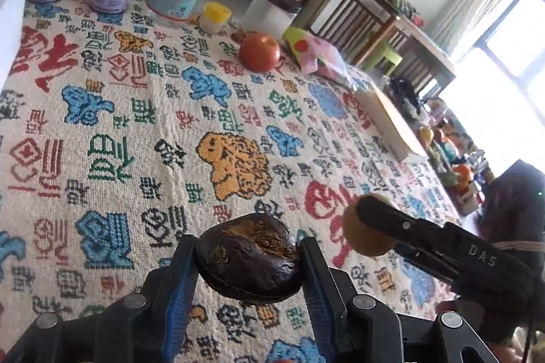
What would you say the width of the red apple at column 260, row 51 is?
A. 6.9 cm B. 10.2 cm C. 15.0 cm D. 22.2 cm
A
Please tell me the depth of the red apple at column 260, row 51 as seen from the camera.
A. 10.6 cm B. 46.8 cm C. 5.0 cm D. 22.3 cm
B
